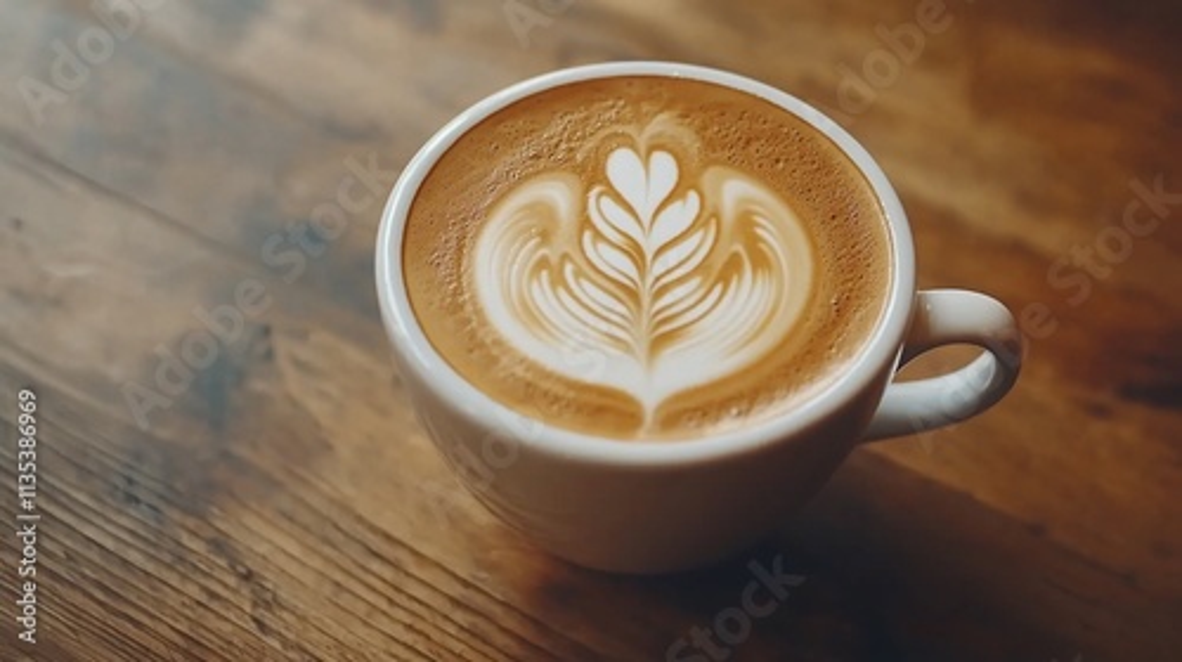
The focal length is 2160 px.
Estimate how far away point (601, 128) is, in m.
0.431
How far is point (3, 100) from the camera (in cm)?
51.0
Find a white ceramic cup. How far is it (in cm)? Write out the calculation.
Position in the image: (693, 469)
Edges: (419, 417), (1015, 374)
Apparent size = √((1015 - 419)² + (417 - 374)²) = 598 px
True size ≈ 10.9 cm
Depth = focal length · true size / apparent size = 2160 · 10.9 / 598 = 39.4 cm
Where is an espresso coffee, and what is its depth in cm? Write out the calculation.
Position in the image: (648, 256)
Edges: (403, 251), (890, 265)
Apparent size = √((890 - 403)² + (265 - 251)²) = 487 px
True size ≈ 9.3 cm
Depth = focal length · true size / apparent size = 2160 · 9.3 / 487 = 41.2 cm
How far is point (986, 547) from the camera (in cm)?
43.6
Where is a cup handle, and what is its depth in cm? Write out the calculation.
Position in the image: (960, 381)
Edges: (873, 440), (1001, 303)
Apparent size = √((1001 - 873)² + (440 - 303)²) = 187 px
True size ≈ 3.6 cm
Depth = focal length · true size / apparent size = 2160 · 3.6 / 187 = 41.6 cm
